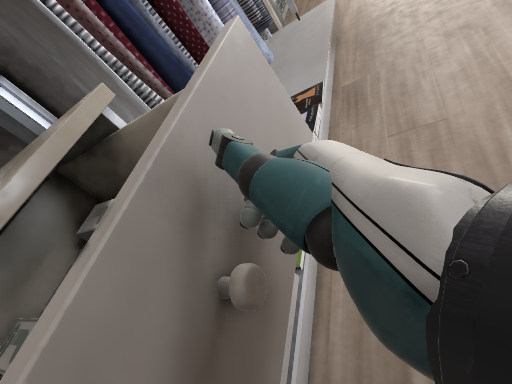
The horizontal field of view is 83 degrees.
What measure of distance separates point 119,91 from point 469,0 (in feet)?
4.868

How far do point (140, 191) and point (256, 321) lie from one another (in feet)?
0.408

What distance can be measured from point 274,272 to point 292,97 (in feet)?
4.236

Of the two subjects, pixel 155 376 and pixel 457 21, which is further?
pixel 457 21

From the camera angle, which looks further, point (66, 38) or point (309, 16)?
point (309, 16)

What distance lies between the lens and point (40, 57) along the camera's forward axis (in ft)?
1.601

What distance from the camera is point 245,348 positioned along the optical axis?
0.631 ft

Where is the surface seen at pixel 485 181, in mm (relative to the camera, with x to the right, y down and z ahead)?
(581, -27, 728)

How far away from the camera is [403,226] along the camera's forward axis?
0.063m

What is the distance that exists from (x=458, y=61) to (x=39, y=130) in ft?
4.262

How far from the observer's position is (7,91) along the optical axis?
0.529 meters

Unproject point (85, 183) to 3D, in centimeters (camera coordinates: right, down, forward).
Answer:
(-34.1, -1.7, 57.5)

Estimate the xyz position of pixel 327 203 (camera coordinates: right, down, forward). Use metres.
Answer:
(0.022, 0.004, 0.090)

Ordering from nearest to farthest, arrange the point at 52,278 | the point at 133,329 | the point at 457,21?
the point at 133,329, the point at 52,278, the point at 457,21

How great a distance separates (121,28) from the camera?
0.623 m

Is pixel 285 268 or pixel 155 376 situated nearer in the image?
pixel 155 376

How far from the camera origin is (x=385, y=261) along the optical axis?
62mm

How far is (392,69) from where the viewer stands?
4.056 feet

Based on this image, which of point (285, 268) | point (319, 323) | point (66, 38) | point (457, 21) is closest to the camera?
point (285, 268)

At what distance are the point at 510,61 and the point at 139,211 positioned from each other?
1223mm

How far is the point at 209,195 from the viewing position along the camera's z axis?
0.645 ft

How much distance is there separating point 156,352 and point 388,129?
1.078 meters

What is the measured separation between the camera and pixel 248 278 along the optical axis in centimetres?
17.0
